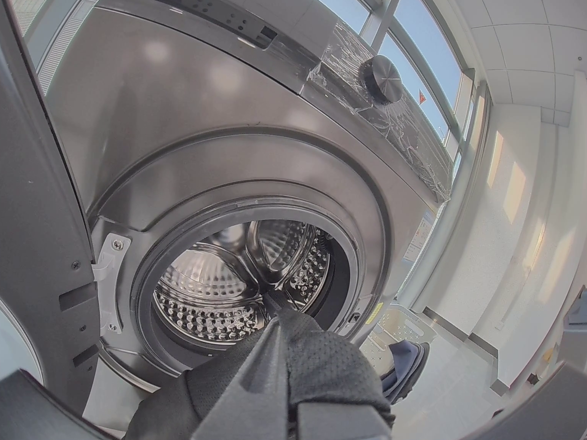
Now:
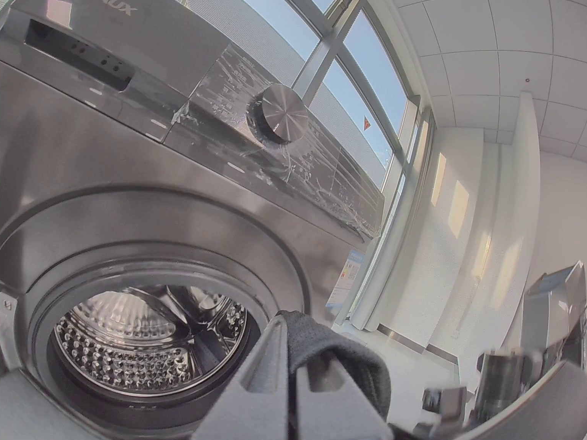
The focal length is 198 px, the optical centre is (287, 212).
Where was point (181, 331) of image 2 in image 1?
[251, 290]
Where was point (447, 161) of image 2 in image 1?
[504, 140]
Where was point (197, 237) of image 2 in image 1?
[316, 179]
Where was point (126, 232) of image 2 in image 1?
[260, 170]
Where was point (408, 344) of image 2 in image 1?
[451, 330]
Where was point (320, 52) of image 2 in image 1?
[372, 25]
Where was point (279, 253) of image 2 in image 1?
[374, 202]
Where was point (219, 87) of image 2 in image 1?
[338, 53]
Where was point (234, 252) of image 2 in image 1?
[341, 197]
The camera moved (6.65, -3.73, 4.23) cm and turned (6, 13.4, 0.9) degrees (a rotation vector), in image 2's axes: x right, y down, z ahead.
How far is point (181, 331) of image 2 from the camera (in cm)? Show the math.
In image 1: (251, 290)
Lens distortion: too large to triangulate
Depth ≈ 47.1 cm
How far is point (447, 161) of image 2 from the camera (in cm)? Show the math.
In image 1: (504, 140)
Lens distortion: too large to triangulate
Depth ≈ 210.8 cm
